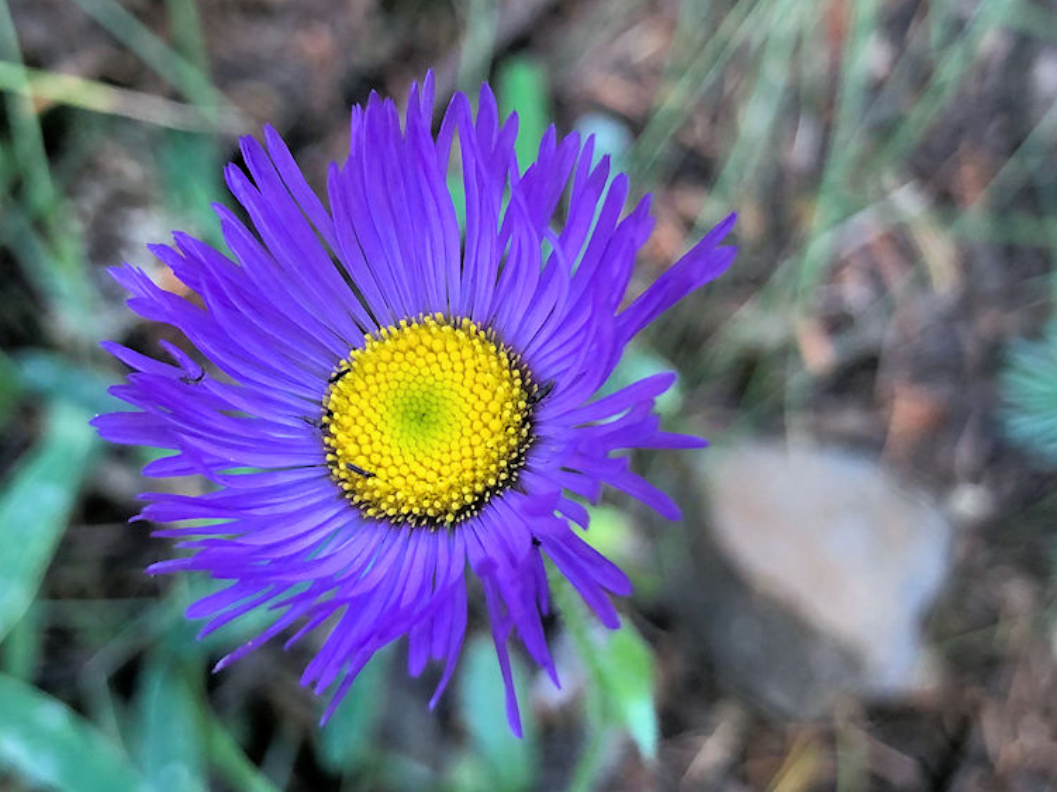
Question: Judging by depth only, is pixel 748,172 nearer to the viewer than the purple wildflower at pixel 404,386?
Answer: Nope.

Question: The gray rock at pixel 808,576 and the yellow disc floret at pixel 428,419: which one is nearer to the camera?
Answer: The yellow disc floret.

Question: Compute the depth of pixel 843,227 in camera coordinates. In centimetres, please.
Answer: 18.3 centimetres.

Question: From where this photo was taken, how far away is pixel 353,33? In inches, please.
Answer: 7.0 inches.

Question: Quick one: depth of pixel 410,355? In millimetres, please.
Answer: 140 millimetres.

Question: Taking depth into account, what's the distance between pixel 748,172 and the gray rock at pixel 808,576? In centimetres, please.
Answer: 3.7 centimetres.

